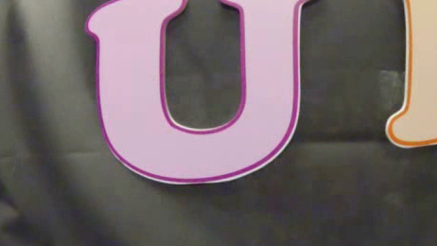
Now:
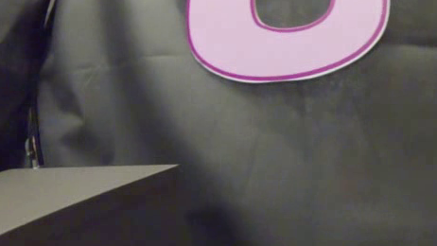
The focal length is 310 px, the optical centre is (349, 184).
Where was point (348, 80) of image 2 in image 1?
[263, 179]
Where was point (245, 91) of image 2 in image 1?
[168, 191]
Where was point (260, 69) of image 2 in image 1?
[179, 171]
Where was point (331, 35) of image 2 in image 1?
[242, 138]
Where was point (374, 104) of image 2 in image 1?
[288, 199]
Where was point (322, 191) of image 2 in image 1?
out of view
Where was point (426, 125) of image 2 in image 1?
[336, 213]
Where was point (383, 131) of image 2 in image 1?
[298, 221]
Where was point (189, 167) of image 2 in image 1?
out of view
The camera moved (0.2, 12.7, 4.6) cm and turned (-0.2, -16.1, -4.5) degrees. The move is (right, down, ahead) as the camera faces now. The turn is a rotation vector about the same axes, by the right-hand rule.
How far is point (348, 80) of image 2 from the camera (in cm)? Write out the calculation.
In image 1: (263, 179)
Lens distortion: too large to triangulate
Depth by eye ≈ 34.5 cm
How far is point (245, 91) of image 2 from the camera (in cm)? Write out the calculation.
In image 1: (168, 191)
Lens distortion: too large to triangulate
Depth by eye ≈ 35.4 cm
